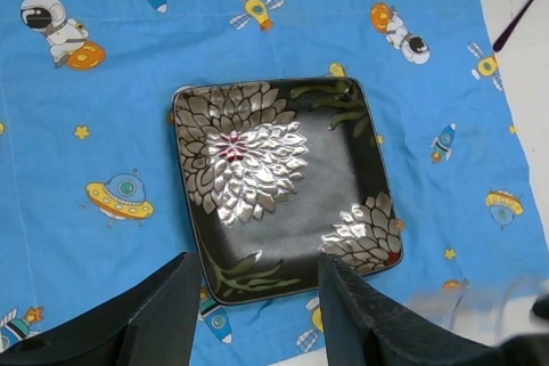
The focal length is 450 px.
Question: In order to align with the blue space-print cloth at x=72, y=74, should the arm translate left or right? Return JSON.
Answer: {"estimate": "left"}

Question: In which direction and by how much should the end effector translate sideways to align with the black floral plate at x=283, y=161? In centimeters, please. Return JSON. Count left as positive.
Answer: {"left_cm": -1.5}

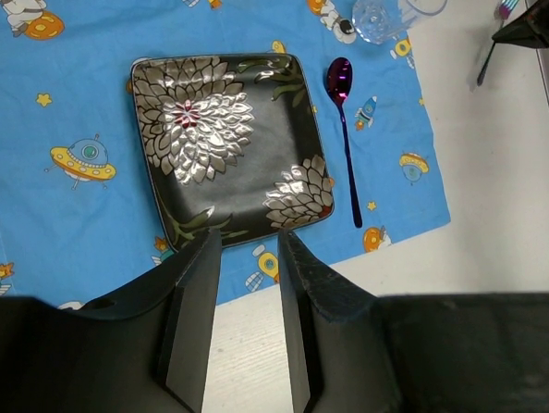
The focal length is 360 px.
Question: In order to align with the purple spoon, should the arm translate left or right? Return JSON.
Answer: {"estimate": "right"}

Question: In which direction and by how much should the end effector translate sideways to align with the black floral plate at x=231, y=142? In centimeters, please. Return JSON. Positive means left.
Answer: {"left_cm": 2.5}

